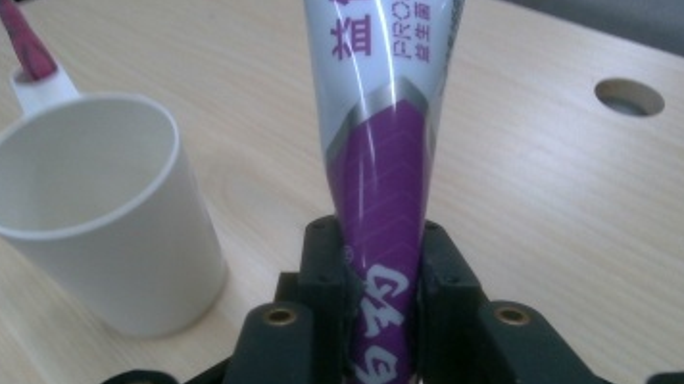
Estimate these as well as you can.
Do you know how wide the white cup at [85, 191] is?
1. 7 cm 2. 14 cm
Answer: 1
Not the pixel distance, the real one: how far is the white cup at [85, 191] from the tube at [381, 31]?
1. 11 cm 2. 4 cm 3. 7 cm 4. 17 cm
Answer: 4
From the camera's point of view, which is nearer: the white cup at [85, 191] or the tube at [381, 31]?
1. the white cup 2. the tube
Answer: 2
